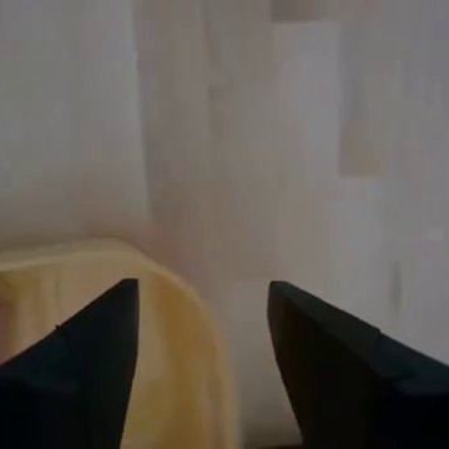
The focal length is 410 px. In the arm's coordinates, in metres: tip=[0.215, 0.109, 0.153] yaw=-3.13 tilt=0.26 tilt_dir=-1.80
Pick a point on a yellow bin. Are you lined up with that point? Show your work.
Yellow bin: pixel (50, 280)
Where the gripper would land: (166, 228)
Gap right in the image ~ -0.076 m
Gap up in the image ~ -0.034 m
Image right, in the arm's axes = (cos(yaw), sin(yaw)) = (cos(-3.13), sin(-3.13)) = (-1.000, -0.012)
Image up, in the arm's axes = (-sin(yaw), cos(yaw)) = (0.012, -1.000)
Move = gap right * image right + gap up * image up = -0.076 * (-1.000, -0.012) + (-0.034) * (0.012, -1.000) = (0.076, 0.035) m
Goal = tip + move = (0.215, 0.109) + (0.076, 0.035) = (0.291, 0.144) m
Distance to move = sqrt(0.076**2 + 0.035**2) = 0.084 m
Lined up (within 0.02 m)? 0.084 >= 0.02, so no
